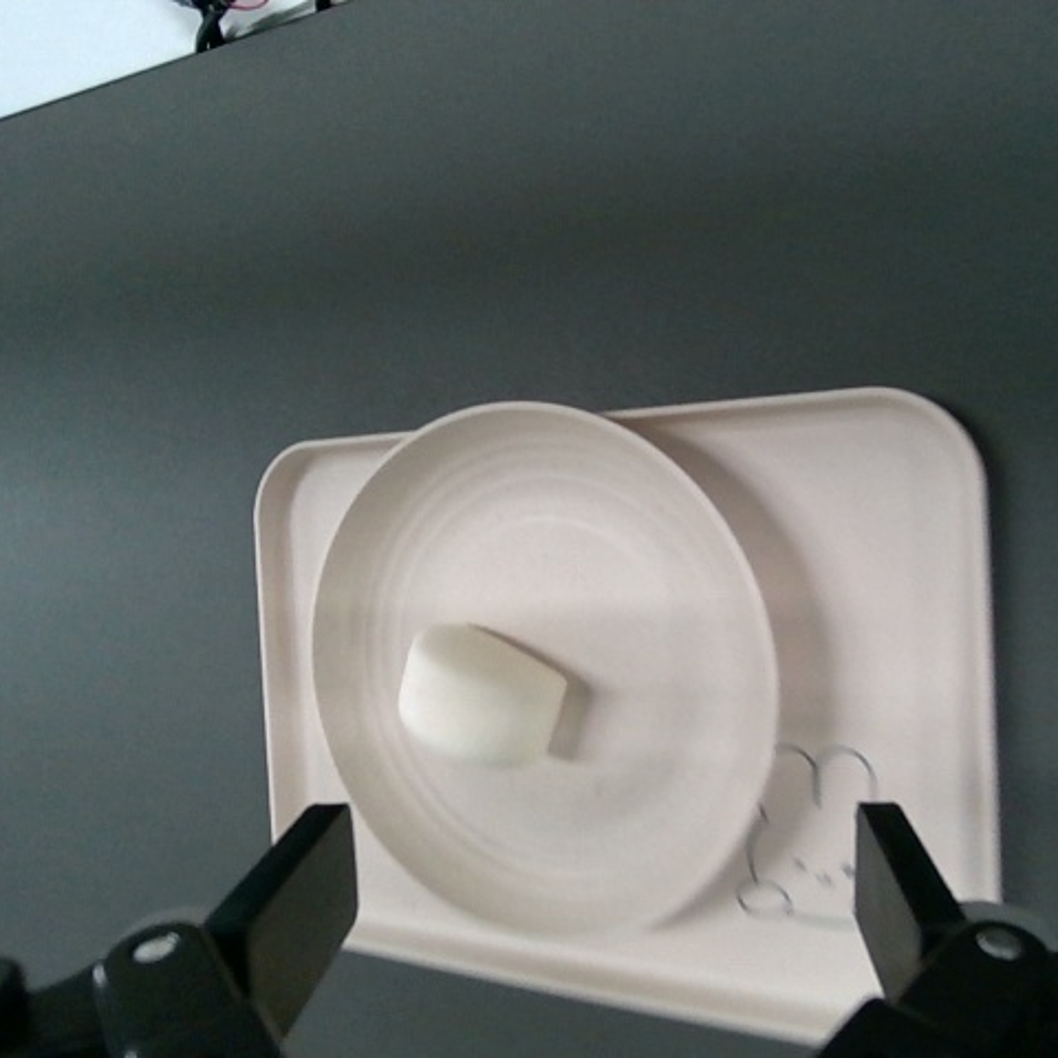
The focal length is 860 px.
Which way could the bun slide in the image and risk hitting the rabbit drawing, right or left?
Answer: right
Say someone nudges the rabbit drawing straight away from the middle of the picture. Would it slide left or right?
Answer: right
